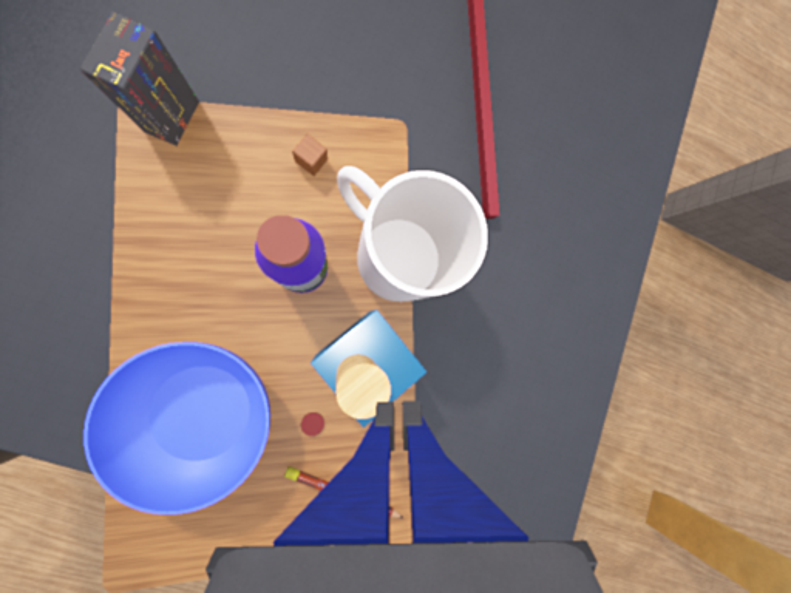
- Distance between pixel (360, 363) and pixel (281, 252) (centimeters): 8.2
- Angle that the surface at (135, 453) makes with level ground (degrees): 45
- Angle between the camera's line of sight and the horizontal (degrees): 79
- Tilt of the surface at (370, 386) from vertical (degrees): 90
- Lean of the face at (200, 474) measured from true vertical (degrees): 49
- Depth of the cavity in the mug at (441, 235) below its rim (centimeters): 9.6
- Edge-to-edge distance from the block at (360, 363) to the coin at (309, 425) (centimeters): 2.9
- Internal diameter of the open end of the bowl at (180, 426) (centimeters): 11.8
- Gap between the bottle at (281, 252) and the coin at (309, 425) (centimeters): 10.9
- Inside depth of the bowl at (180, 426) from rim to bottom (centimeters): 3.5
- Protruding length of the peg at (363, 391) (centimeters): 5.6
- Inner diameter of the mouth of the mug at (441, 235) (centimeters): 7.9
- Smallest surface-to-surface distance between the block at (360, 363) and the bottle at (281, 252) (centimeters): 4.7
